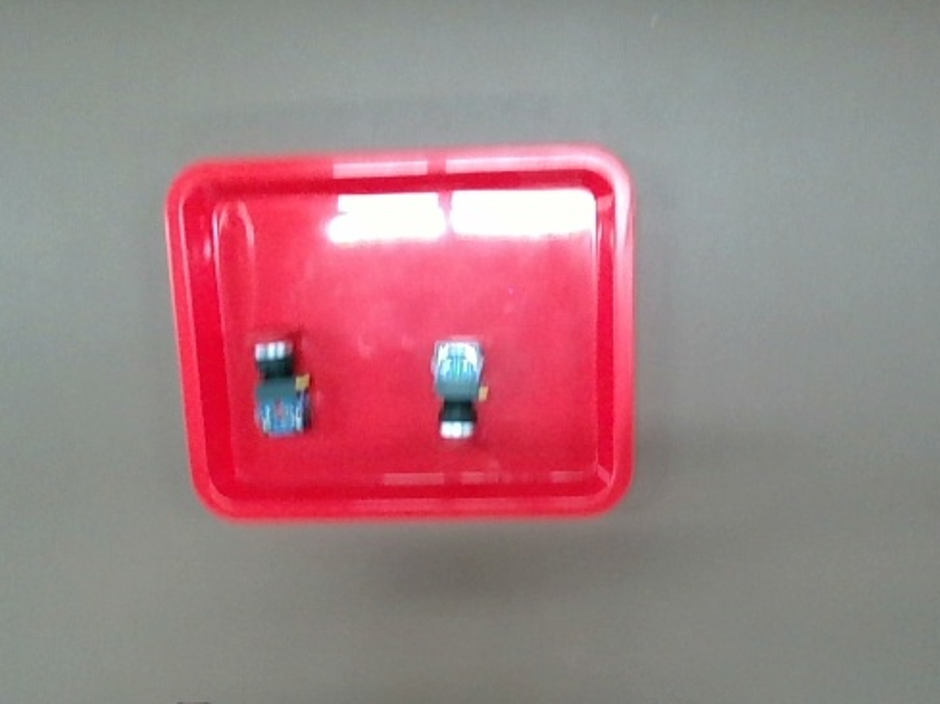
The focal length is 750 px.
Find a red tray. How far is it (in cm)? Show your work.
Position in the image: (375, 254)
Endpoints: (179, 337), (631, 329)
Apparent span = sqrt((631 - 179)^2 + (337 - 329)^2) = 452 px
Real span: about 32.9 cm
Distance = focal length * real span / apparent span = 750 * 32.9 / 452 = 54.6 cm
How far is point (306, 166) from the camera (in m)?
0.524
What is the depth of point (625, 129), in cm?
53.0
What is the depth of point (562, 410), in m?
0.575
